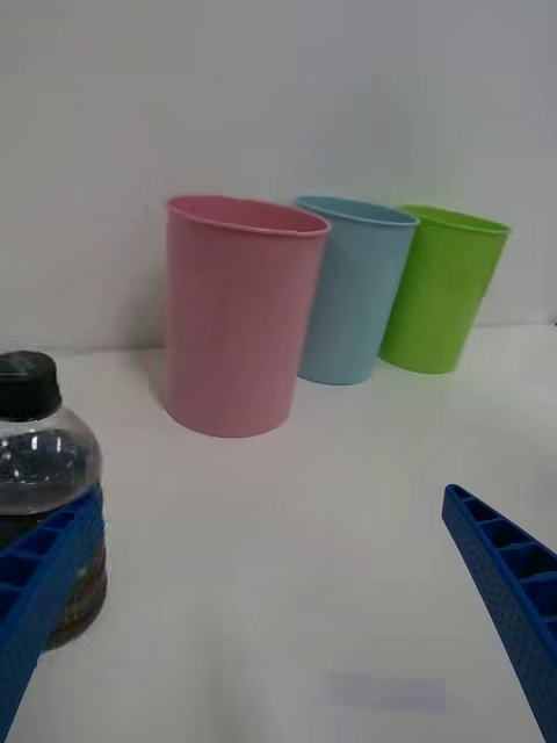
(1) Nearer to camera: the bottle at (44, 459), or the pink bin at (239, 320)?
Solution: the bottle
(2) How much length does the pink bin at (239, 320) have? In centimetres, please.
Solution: 26.6 centimetres
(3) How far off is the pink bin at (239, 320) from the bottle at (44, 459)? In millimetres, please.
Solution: 236 millimetres
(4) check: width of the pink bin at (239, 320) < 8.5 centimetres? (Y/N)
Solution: N
